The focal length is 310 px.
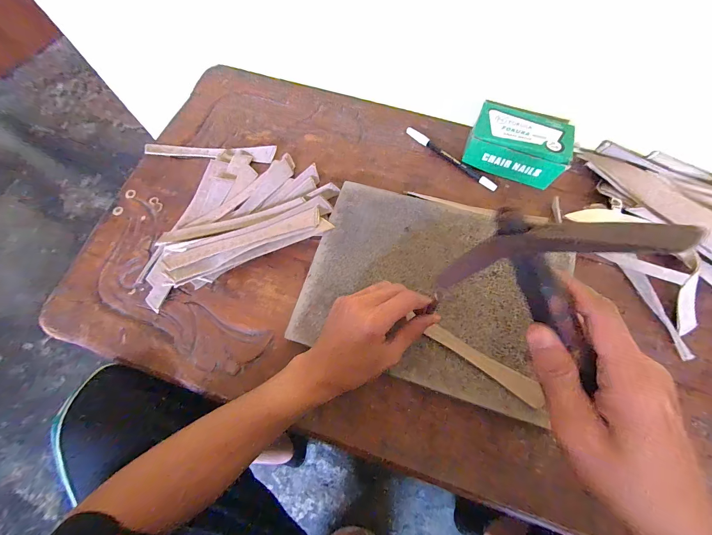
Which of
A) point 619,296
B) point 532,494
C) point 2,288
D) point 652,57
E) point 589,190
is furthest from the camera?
point 2,288

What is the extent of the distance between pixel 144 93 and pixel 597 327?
997mm

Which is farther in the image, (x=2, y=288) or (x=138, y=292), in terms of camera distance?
(x=2, y=288)

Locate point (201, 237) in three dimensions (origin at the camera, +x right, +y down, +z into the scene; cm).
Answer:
(-18.6, -3.6, 37.6)

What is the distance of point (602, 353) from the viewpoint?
17.2 cm

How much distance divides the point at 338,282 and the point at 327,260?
3.0 centimetres

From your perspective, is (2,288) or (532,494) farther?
(2,288)

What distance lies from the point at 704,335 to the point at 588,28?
675 millimetres

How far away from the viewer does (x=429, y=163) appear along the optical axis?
1.432 ft

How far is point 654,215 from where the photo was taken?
371 mm

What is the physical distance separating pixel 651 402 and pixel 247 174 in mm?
441

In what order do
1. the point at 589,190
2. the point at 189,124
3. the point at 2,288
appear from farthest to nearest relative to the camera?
the point at 2,288, the point at 189,124, the point at 589,190

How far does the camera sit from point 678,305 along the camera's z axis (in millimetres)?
351

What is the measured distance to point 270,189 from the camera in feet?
1.35

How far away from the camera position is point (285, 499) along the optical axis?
642 mm

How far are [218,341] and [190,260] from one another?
9.7 cm

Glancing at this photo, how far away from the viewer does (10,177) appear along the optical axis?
866 millimetres

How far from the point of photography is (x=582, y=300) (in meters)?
0.18

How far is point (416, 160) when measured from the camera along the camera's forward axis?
1.438 ft

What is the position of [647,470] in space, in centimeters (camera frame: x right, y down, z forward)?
(14.7, 10.2, 15.7)

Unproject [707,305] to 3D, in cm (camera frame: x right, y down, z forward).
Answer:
(41.8, 4.6, 37.0)

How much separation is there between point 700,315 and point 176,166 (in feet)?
2.23

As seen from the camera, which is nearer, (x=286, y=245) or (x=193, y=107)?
(x=286, y=245)
